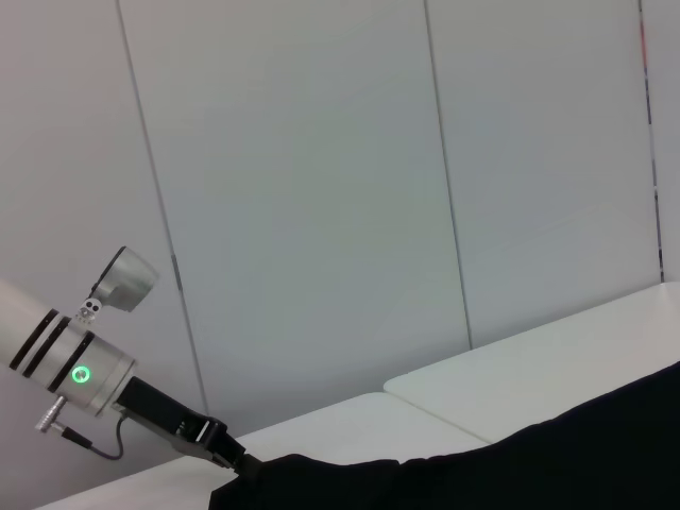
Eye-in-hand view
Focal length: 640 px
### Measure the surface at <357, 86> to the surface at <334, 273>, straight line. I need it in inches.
Taking depth into account, the surface at <357, 86> and the surface at <334, 273> are 9.8 inches apart.

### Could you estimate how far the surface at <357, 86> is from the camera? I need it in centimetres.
In this image, the depth of the surface at <357, 86> is roughly 84.5 centimetres.

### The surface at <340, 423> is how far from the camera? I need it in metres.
Relative to the camera, the surface at <340, 423> sits at a depth of 0.759 metres.

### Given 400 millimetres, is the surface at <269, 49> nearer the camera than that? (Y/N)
N

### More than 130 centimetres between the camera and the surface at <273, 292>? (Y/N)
N

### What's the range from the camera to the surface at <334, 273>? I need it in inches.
The surface at <334, 273> has a depth from the camera of 34.1 inches.

